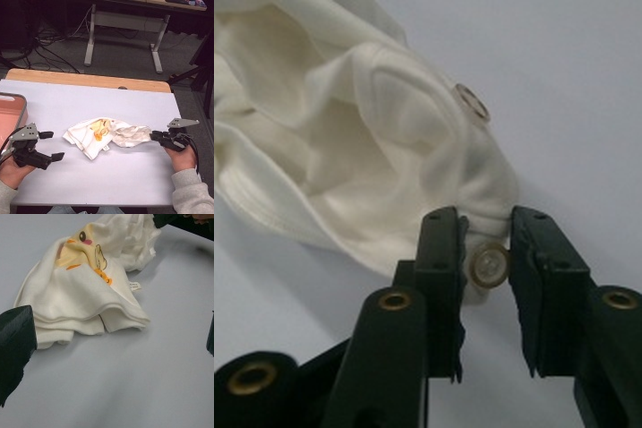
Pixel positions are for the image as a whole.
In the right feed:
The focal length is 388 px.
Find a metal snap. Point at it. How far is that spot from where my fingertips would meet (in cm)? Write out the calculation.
Where the fingertips would meet: at (480, 244), depth ~ 11.2 cm
Metal snap: at (491, 265), depth ~ 9.8 cm
Forward = object depth - fingertip depth = 9.8 - 11.2 = -1.4 cm
Right of the fingertips ~ 0.2 cm
Down from the fingertips ~ 0.4 cm
Straight-line distance = sqrt(forward**2 + right**2 + down**2) = sqrt((-1.4)**2 + 0.2**2 + 0.4**2) = 1.5 cm
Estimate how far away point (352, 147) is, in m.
0.124
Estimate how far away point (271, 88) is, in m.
0.136
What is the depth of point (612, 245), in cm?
15.3
